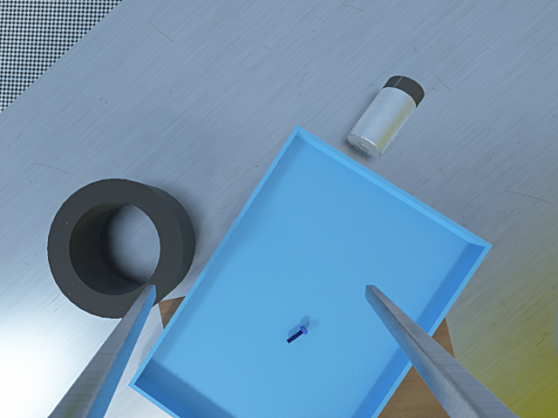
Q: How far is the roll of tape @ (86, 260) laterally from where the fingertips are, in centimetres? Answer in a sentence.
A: The lateral move that lines the hand up with the roll of tape @ (86, 260) is 14.1 centimetres left.
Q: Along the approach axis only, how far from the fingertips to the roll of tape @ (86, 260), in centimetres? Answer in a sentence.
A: Looking down the gripper's axis, the fingertips are behind the roll of tape @ (86, 260) by 14.6 centimetres.
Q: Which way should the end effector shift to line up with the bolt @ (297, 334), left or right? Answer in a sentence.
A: The side of the gripper that the bolt @ (297, 334) is on is the right.
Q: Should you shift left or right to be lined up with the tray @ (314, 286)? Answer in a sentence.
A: With respect to the fingers, the tray @ (314, 286) is located on the right.
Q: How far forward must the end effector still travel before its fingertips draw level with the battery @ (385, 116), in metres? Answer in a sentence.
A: To be level with the battery @ (385, 116), the gripper must still advance 0.156 metres.
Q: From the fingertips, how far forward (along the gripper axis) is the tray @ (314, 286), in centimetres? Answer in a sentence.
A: Projected onto the approach axis, the distance from the fingertips to the tray @ (314, 286) comes to 14.6 centimetres.
